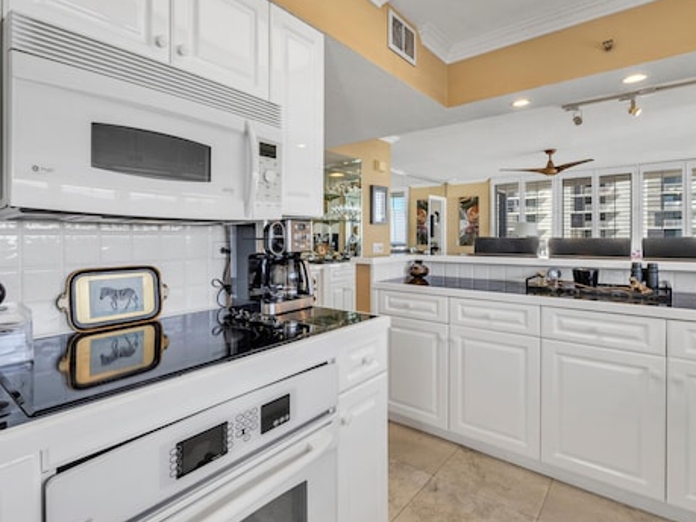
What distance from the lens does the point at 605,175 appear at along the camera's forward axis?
7656mm

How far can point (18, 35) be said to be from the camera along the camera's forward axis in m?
0.82

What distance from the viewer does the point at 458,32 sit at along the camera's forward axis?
2391 mm

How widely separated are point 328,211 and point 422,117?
2.52 meters

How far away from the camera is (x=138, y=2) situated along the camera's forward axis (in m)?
1.03

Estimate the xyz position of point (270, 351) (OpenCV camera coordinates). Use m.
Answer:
(-0.22, 0.24, 1.09)

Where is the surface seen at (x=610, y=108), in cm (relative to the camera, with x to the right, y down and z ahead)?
(262, -155, 400)

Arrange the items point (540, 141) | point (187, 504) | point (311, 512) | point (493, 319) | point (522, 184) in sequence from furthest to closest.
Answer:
point (522, 184)
point (540, 141)
point (493, 319)
point (311, 512)
point (187, 504)

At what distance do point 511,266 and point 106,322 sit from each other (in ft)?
8.06

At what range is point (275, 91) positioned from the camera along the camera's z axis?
4.77 feet

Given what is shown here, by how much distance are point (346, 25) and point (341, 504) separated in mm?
1988

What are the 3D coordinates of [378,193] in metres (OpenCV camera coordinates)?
(0.36, -0.87, 4.91)

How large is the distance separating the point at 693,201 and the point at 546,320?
700 centimetres

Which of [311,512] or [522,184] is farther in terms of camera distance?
[522,184]

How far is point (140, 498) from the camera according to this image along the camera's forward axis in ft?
2.63

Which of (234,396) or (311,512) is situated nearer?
(234,396)

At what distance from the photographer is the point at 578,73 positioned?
7.26ft

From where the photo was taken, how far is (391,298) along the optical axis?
2.65m

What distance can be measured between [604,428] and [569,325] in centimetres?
50

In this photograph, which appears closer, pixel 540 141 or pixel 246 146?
pixel 246 146

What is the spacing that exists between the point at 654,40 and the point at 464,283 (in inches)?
64.3

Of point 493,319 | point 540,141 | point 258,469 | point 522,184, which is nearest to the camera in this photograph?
point 258,469

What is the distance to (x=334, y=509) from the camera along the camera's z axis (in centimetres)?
135
